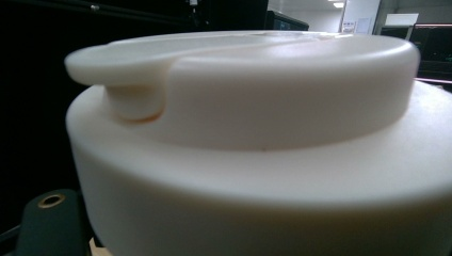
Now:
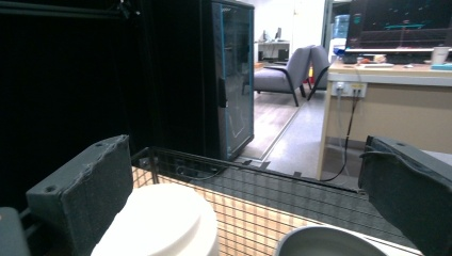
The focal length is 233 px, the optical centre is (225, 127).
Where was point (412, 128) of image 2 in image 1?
out of view
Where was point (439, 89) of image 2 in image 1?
out of view
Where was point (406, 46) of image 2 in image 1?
out of view
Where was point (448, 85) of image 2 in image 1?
out of view
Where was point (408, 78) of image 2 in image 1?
out of view
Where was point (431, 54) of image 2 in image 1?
out of view
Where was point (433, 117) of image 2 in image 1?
out of view
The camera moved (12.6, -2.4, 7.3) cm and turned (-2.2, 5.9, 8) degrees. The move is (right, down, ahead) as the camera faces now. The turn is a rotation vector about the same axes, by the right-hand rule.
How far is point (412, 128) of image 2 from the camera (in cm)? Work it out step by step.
Match in image 1: out of view, so can't triangulate
Depth by eye ≈ 121.6 cm
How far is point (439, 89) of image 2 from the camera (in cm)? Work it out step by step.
Match in image 1: out of view, so can't triangulate
Depth by eye ≈ 111.5 cm
